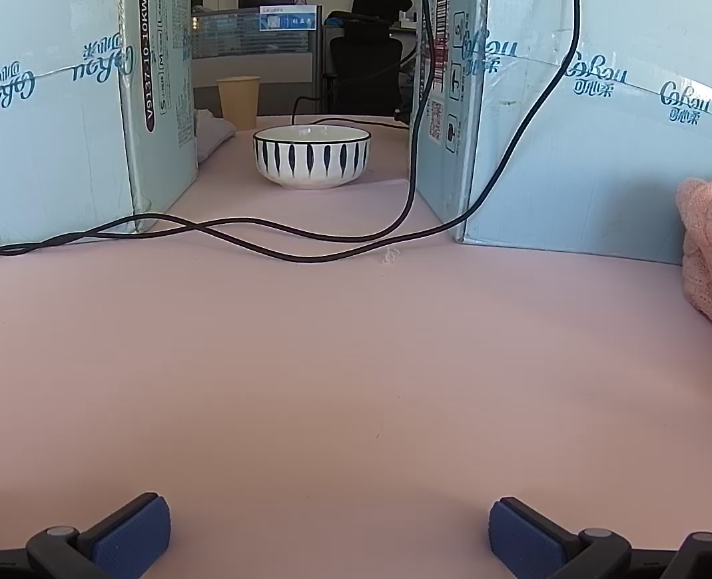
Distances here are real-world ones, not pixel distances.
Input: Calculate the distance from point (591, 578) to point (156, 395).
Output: approx. 17.6 cm
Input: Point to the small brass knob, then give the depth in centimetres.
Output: There isn't a small brass knob in this view.
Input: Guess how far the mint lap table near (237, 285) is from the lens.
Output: I can't tell, because I don't see any mint lap table.
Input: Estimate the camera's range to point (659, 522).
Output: approx. 14.0 cm
